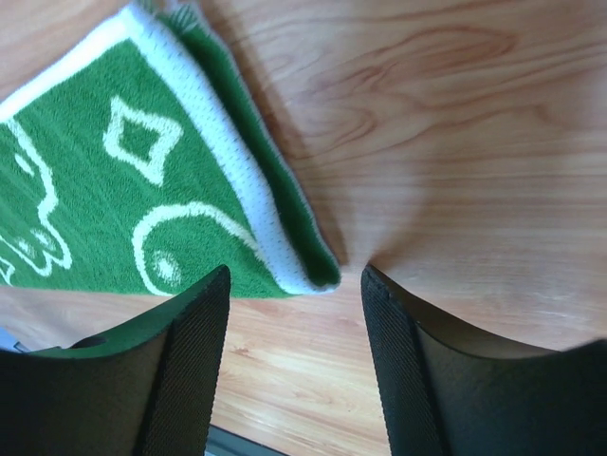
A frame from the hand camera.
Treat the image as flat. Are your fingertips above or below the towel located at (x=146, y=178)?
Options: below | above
below
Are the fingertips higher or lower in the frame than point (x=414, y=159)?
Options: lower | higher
lower
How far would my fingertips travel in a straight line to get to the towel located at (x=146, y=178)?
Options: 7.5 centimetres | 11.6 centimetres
7.5 centimetres
